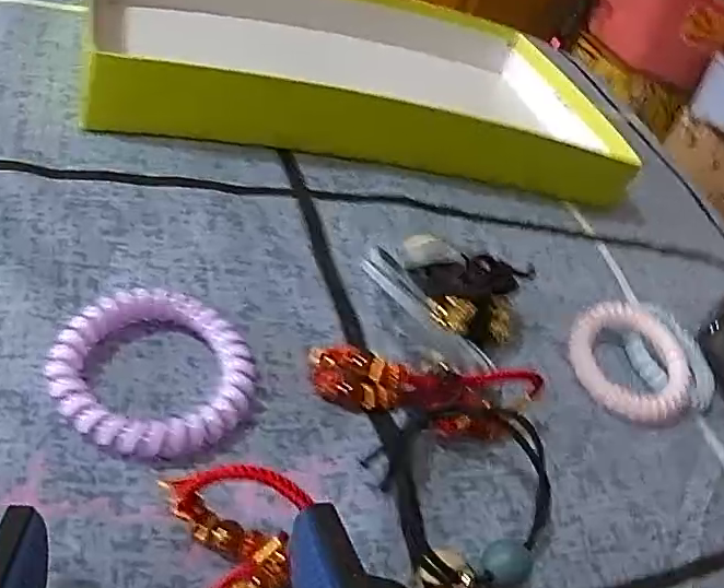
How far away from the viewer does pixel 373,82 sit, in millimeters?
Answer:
350
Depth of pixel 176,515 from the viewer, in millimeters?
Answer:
140
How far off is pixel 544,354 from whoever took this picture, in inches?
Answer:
9.3
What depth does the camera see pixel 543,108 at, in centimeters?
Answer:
40.6
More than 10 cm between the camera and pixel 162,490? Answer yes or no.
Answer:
yes
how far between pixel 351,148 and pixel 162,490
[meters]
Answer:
0.173
